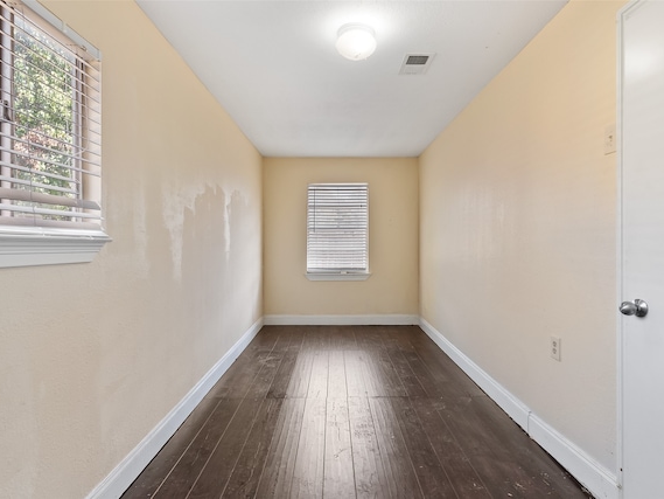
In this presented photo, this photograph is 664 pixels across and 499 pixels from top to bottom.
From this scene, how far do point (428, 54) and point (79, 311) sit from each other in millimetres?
2302

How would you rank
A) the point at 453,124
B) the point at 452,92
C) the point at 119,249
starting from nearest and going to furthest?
the point at 119,249
the point at 452,92
the point at 453,124

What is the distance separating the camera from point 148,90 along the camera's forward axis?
1766 mm

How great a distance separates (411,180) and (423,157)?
14.6 inches

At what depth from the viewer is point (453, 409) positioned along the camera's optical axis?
86.7 inches

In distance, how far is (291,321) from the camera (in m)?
4.52

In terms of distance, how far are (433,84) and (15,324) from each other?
106 inches

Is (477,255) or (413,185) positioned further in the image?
(413,185)

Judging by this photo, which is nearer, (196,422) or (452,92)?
(196,422)

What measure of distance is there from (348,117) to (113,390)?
2.70m

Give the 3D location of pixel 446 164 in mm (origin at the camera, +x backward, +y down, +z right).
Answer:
(-3360, -902, 1217)

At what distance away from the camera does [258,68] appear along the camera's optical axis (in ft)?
7.27

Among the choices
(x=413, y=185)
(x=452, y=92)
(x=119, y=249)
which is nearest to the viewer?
(x=119, y=249)

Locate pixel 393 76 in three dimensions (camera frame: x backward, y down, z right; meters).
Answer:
(-2.30, -1.25, 0.45)

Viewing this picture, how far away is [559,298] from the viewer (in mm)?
1665

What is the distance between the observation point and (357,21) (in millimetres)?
1738

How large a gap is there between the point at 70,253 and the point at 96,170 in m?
0.38

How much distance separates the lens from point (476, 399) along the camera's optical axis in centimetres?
234

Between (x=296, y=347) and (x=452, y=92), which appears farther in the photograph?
(x=296, y=347)

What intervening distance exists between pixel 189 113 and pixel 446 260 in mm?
2693

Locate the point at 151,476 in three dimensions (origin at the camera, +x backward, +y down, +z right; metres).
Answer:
(-1.63, 1.13, -0.89)

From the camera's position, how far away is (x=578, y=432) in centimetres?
153

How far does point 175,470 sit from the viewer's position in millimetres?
1662
